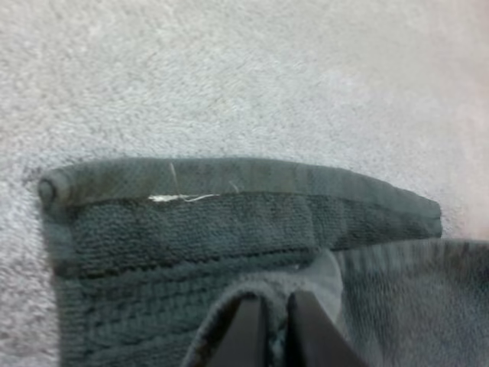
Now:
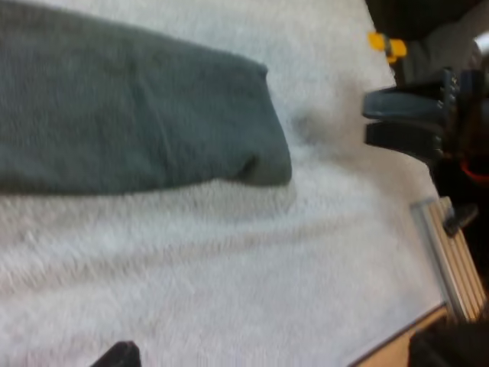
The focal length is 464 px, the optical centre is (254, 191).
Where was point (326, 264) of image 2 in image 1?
out of view
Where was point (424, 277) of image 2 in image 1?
out of view
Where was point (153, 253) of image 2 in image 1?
out of view
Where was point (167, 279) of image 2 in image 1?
out of view
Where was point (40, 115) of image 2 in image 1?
out of view
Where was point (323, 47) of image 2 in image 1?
out of view
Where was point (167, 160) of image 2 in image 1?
out of view
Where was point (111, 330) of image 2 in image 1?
out of view
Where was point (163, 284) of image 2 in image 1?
out of view
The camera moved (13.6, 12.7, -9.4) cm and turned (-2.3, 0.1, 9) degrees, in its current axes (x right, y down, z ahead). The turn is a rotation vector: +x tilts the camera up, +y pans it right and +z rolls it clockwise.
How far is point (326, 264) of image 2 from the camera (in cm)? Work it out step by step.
In image 1: out of view, so can't triangulate
Depth ≈ 39.3 cm
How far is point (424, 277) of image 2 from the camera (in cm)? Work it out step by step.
In image 1: out of view, so can't triangulate
Depth ≈ 47.3 cm
